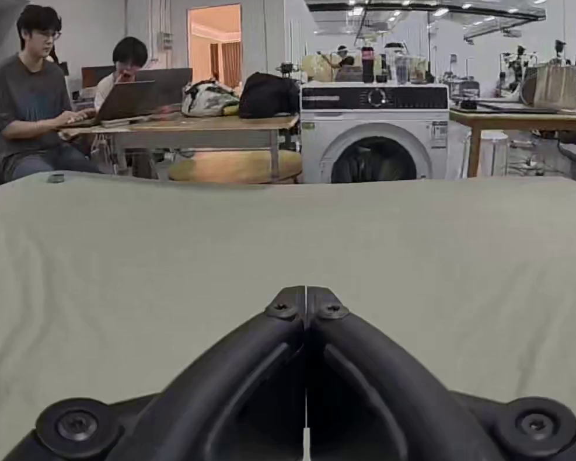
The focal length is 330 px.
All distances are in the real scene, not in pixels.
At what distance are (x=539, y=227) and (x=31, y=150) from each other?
1.932 metres

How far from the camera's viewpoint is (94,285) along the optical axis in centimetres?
48.9

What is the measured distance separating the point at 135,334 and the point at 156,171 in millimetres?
1554

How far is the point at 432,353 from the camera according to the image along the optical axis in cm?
35.5

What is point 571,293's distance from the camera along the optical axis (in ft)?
1.242

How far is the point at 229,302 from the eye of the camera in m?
0.473

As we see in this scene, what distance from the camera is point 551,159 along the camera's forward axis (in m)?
2.903

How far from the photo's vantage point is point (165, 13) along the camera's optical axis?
5.057m

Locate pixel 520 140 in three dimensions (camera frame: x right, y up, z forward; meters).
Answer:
(3.092, 1.024, 3.578)

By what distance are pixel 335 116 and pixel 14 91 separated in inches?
59.19

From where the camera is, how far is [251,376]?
7.8cm

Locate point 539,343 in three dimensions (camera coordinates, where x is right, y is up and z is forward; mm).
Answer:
(296, -160, 321)

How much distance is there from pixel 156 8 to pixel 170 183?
5.732m

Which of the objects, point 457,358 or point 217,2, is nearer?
point 457,358

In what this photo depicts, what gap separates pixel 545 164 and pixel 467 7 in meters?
5.571

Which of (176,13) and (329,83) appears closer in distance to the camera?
(329,83)

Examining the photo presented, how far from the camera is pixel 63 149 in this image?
141.8 cm

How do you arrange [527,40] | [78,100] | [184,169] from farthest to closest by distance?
[527,40] > [78,100] > [184,169]

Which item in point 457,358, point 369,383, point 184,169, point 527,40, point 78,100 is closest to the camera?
point 369,383

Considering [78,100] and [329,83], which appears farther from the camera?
[78,100]

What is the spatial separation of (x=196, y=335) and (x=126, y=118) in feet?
3.723

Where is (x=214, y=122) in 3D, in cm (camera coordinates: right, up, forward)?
(-27.2, 38.2, 114.2)

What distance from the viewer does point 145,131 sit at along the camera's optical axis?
3.581 feet
